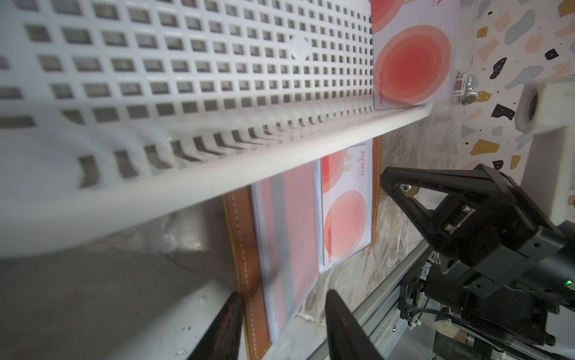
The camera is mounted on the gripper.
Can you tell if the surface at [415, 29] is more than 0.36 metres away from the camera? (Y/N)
N
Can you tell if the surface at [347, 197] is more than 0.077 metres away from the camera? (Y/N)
Y
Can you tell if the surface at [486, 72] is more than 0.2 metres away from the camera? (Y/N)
Y
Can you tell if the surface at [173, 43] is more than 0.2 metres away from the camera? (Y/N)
N
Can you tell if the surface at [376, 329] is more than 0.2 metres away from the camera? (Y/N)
Y
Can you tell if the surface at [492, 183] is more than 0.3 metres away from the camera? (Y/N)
N
